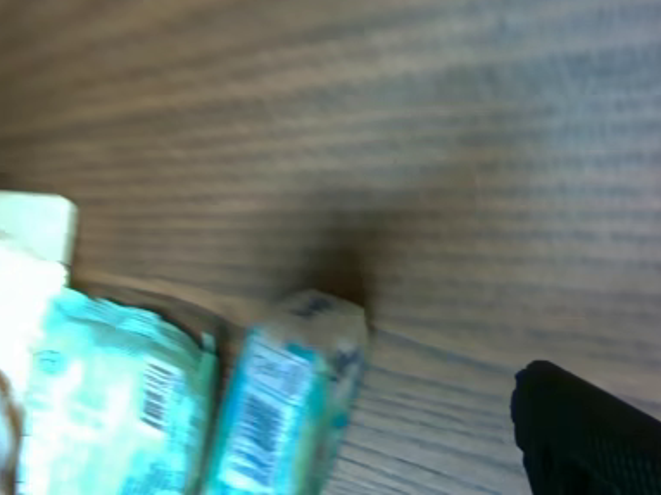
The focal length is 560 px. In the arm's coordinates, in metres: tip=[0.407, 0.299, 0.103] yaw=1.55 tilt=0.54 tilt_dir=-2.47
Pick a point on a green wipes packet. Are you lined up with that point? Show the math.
Green wipes packet: pixel (118, 401)
Where the gripper would land: (359, 276)
Offset right in the picture ≈ -0.085 m
Offset up in the picture ≈ -0.050 m
Picture right, in the arm's axes = (cos(yaw), sin(yaw)) = (cos(1.55), sin(1.55)) = (0.021, 1.000)
Picture up, in the arm's axes = (-sin(yaw), cos(yaw)) = (-1.000, 0.021)
Move = offset right · picture right + offset up · picture up = -0.085 · (0.021, 1.000) + (-0.050) · (-1.000, 0.021) = (0.048, -0.086) m
Target = tip + move = (0.407, 0.299) + (0.048, -0.086) = (0.455, 0.213) m
Length of the move = √(0.048² + (-0.086)²) = 0.098 m
Lined up (within 0.02 m)? 0.098 ≥ 0.02, so no
